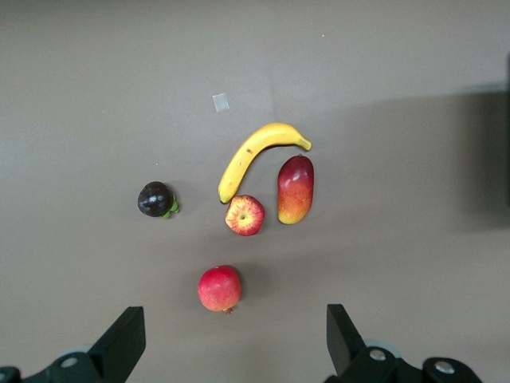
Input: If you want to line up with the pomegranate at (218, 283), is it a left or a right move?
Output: left
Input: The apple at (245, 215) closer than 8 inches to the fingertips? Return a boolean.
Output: False
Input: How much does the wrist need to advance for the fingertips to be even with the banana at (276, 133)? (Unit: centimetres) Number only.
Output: 37.8
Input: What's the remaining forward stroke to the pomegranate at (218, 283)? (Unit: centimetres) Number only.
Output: 36.5
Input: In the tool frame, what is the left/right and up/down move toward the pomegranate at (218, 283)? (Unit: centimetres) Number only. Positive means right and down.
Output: (-5.8, 12.5)
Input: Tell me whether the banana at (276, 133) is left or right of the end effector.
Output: right
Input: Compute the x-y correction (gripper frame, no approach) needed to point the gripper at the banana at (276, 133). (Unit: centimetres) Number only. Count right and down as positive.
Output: (4.3, -13.4)
